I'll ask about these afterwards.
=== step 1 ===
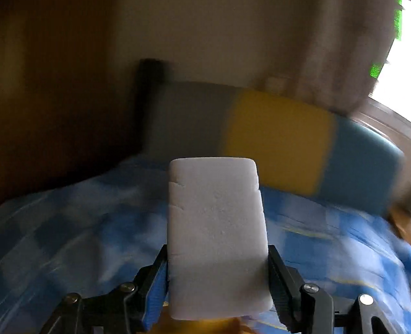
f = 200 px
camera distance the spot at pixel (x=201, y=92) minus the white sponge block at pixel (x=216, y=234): 66.3 centimetres
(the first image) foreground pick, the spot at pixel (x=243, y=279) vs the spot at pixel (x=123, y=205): the spot at pixel (x=243, y=279)
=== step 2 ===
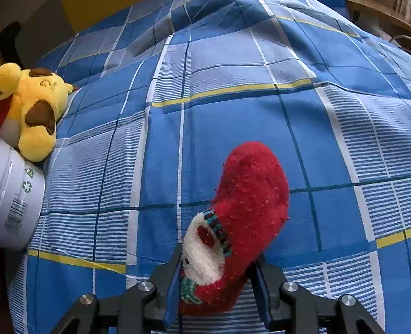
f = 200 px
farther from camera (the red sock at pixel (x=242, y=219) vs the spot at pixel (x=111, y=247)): the spot at pixel (x=111, y=247)
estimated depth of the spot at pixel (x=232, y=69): 20.3 centimetres
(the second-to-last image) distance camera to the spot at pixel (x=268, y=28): 70.7 centimetres
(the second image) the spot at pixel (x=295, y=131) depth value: 15.0 centimetres
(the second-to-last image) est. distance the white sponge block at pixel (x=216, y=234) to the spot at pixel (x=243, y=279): 2.9 centimetres
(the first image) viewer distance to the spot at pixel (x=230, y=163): 12.6 centimetres
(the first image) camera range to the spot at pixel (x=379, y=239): 48.5 centimetres
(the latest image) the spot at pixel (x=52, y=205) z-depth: 17.1 centimetres
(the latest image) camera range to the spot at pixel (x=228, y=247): 8.8 centimetres
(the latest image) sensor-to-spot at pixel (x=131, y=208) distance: 14.7 centimetres
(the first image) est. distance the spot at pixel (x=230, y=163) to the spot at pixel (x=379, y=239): 75.5 centimetres
